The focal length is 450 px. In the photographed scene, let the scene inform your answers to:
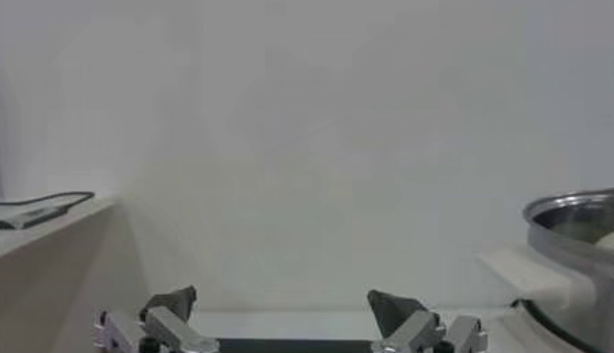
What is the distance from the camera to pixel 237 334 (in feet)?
2.023

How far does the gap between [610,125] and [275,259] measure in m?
0.524

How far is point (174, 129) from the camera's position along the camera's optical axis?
69.1 cm

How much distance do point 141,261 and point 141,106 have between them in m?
0.250

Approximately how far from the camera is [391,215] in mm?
695

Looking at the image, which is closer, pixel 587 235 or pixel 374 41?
pixel 587 235

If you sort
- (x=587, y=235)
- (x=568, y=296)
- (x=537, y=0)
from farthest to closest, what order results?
1. (x=537, y=0)
2. (x=587, y=235)
3. (x=568, y=296)

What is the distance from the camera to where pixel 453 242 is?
0.697 m

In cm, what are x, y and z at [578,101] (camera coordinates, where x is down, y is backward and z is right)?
(-10.7, -68.0, 38.5)

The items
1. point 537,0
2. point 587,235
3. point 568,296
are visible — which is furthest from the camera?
point 537,0

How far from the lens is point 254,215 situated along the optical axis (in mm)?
698

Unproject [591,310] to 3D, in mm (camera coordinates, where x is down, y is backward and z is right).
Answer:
(86, -300, 181)

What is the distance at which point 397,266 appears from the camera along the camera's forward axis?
70.1 centimetres

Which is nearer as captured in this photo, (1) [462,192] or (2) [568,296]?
(2) [568,296]

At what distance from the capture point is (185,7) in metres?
0.677

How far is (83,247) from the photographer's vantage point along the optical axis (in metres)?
0.710

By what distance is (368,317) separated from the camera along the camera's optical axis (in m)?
0.665

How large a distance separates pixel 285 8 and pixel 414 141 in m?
0.275

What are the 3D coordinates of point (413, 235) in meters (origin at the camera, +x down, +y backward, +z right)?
(0.090, -0.696, 0.160)

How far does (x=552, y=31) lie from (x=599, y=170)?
0.211 metres

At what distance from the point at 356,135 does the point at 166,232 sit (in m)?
0.338

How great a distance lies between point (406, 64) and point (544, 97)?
0.658 feet

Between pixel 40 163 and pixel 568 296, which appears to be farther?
pixel 40 163
